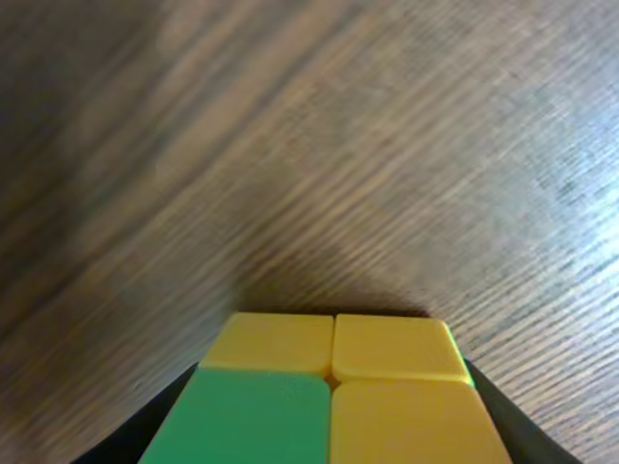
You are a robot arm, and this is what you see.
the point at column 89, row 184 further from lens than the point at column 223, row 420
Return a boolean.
True

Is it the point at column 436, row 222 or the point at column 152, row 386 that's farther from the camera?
point at column 152, row 386

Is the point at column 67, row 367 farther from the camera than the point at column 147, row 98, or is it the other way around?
point at column 67, row 367

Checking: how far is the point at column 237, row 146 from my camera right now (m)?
0.092

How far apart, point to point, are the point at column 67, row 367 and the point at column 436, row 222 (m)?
0.103

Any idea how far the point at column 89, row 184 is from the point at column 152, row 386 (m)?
0.055

